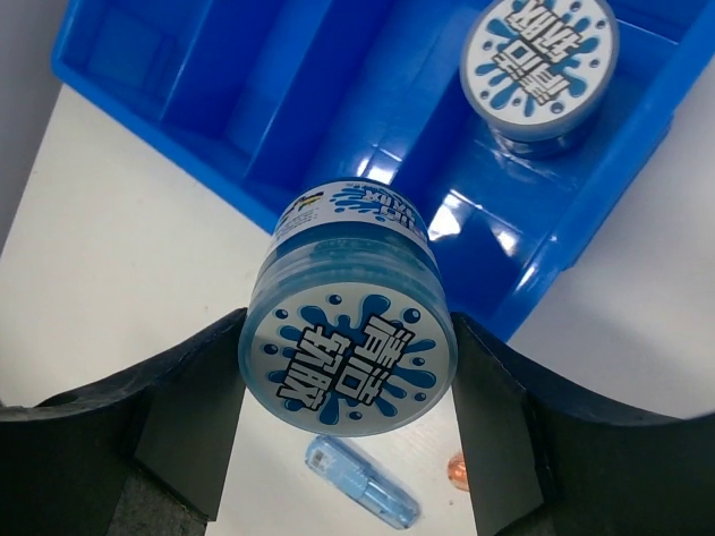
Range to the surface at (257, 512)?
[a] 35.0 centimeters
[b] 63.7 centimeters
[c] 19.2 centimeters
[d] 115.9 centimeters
[a]
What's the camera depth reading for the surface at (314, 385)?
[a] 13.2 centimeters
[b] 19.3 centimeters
[a]
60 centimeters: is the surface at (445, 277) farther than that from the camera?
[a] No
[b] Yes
[a]
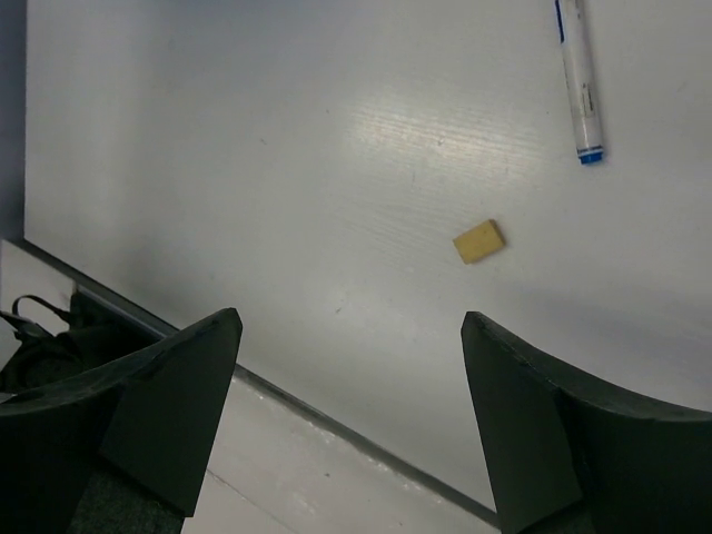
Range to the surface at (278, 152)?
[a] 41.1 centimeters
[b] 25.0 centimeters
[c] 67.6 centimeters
[a]
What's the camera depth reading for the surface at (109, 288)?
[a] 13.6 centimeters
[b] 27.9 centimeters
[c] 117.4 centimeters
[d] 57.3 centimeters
[d]
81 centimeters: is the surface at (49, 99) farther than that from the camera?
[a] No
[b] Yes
[a]
